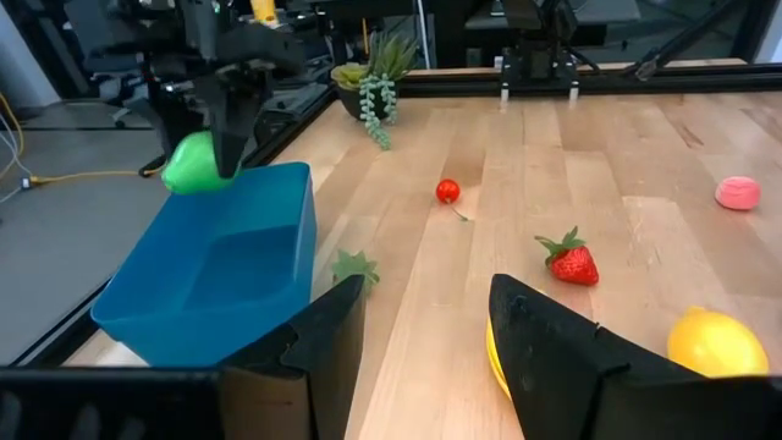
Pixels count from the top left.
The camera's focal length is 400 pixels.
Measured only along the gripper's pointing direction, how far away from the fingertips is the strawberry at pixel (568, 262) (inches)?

6.9in

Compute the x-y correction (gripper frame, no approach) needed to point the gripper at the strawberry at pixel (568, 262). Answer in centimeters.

right by 12.1cm / down by 7.3cm

